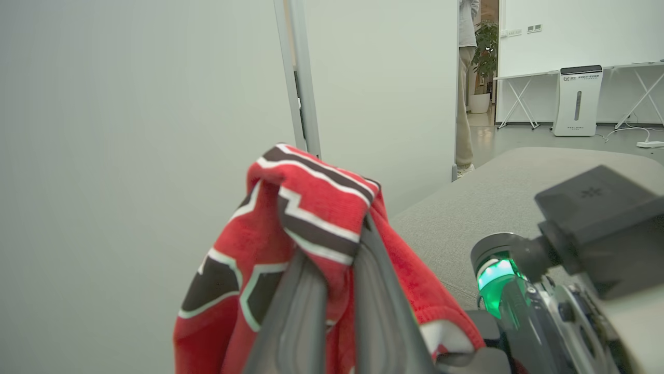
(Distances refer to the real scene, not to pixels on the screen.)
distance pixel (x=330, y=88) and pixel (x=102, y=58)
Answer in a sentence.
They're about 52.1 centimeters apart.
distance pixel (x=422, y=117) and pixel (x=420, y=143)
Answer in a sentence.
They're about 11.3 centimeters apart.
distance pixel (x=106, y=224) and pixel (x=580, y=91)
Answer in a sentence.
They're about 391.7 centimeters apart.
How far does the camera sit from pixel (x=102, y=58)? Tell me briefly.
40.9 centimeters or so.
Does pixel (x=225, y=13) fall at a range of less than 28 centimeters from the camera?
no
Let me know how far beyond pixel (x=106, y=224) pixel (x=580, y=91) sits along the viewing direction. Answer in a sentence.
The gap is 218.0 centimeters.
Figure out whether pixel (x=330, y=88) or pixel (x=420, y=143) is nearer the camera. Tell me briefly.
pixel (x=330, y=88)
